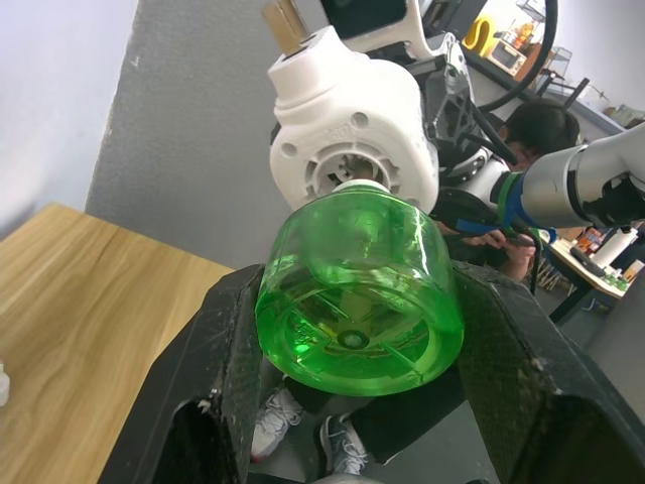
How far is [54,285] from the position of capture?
411mm

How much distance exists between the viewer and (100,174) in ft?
2.371

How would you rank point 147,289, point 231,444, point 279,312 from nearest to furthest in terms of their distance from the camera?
point 231,444 → point 279,312 → point 147,289

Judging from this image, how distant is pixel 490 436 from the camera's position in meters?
0.073

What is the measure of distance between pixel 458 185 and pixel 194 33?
1.636 feet

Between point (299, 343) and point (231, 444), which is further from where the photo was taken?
point (299, 343)

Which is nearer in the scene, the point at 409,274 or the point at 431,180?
the point at 409,274

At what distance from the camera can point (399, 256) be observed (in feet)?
0.259

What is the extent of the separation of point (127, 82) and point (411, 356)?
72.2 centimetres

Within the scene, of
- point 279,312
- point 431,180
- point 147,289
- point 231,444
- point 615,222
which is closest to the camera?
point 231,444

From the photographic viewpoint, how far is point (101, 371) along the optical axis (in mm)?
364

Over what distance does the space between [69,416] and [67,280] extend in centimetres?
15.8

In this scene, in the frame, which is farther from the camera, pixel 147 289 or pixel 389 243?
pixel 147 289

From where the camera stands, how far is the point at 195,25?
61.8 cm

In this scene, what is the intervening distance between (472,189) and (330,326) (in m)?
0.311

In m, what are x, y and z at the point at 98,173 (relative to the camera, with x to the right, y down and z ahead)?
(-0.412, -0.117, 0.722)

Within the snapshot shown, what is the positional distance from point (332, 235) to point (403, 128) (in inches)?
2.15

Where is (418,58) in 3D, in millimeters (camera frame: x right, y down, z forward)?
(43, -82, 181)

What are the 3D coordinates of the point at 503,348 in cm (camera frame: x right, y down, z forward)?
(3.0, 1.9, 6.7)

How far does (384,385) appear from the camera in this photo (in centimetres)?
9.0

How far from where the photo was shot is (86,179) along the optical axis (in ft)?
2.262

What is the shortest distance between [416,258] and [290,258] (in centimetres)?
2.6

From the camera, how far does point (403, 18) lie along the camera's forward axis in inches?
6.08
